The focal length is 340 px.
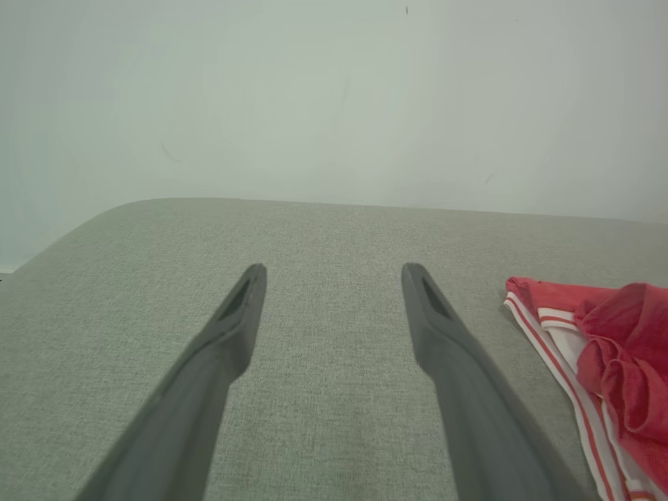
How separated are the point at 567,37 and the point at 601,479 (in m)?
0.60

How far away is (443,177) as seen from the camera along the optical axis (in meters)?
0.62

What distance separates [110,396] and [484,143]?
62.4 cm

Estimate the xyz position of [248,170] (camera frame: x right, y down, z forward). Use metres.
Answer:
(-0.157, -0.148, 0.633)

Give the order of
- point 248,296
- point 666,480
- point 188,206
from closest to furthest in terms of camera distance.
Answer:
point 248,296
point 666,480
point 188,206

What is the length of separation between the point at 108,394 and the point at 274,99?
50.7 centimetres

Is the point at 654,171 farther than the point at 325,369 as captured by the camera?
Yes

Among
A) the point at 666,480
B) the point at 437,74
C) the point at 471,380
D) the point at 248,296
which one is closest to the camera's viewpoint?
the point at 471,380

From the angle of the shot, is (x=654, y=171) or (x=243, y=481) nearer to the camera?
(x=243, y=481)

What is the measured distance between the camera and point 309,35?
0.53 meters

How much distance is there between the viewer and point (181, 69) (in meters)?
0.56

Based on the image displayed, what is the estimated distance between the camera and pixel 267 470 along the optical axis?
170 mm

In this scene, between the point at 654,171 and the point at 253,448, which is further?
the point at 654,171

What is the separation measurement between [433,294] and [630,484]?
0.18 m

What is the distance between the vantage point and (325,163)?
0.62 meters

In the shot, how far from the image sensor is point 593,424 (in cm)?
19.0

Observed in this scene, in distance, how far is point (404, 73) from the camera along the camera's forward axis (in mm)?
547

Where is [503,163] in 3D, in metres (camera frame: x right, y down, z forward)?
(0.302, -0.155, 0.607)

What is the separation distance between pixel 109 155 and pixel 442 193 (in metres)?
0.63

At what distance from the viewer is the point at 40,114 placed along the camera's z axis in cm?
59.6

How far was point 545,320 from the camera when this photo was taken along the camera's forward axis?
23.7cm

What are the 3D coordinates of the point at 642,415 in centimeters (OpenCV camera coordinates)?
(16.2, 8.6, 16.7)

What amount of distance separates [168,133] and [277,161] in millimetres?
199
